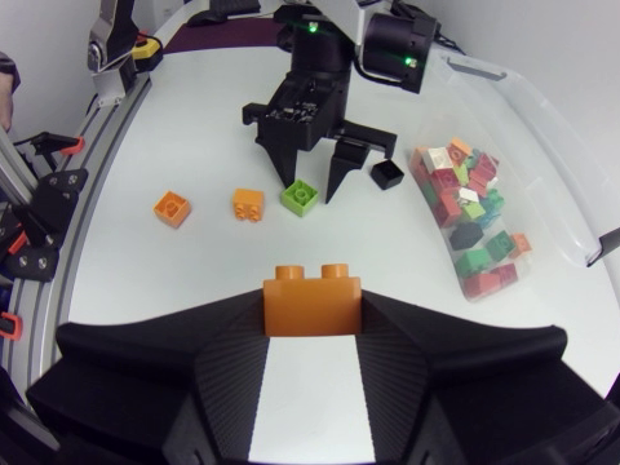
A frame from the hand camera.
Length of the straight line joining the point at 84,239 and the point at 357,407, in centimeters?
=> 36.8cm
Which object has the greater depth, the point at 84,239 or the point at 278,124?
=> the point at 84,239
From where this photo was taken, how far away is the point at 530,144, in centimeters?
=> 31.5cm
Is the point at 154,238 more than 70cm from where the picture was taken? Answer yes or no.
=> no
